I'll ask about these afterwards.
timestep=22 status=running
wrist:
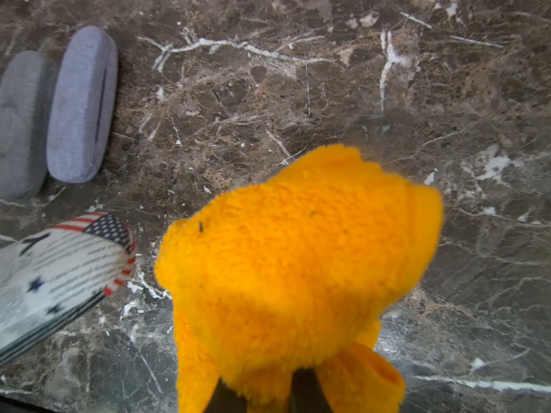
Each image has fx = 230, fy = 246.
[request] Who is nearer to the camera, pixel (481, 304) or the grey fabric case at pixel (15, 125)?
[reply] pixel (481, 304)
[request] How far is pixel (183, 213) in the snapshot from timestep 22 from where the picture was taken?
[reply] 241 millimeters
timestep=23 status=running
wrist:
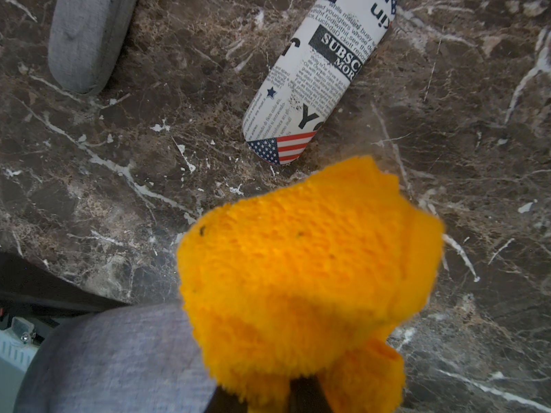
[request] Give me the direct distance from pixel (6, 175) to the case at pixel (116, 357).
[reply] 343 millimeters
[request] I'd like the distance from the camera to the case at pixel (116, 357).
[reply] 119 millimeters
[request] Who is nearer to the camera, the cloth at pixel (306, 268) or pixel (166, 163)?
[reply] the cloth at pixel (306, 268)
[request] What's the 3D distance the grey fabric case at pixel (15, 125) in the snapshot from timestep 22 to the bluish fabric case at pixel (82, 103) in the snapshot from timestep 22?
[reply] 96 millimeters
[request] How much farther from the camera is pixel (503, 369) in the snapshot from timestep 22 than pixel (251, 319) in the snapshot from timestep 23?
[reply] 121 millimeters
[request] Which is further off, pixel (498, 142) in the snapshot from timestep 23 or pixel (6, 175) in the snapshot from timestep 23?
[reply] pixel (6, 175) in the snapshot from timestep 23
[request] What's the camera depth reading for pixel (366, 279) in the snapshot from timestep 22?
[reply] 68 millimeters
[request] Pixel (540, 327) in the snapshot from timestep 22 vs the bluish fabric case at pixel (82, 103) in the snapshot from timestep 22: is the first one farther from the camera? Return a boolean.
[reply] false
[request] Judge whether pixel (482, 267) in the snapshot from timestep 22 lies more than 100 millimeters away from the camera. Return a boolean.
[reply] true
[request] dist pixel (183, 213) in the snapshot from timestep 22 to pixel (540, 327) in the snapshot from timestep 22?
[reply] 312 millimeters
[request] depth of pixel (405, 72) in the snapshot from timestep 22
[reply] 209 millimeters
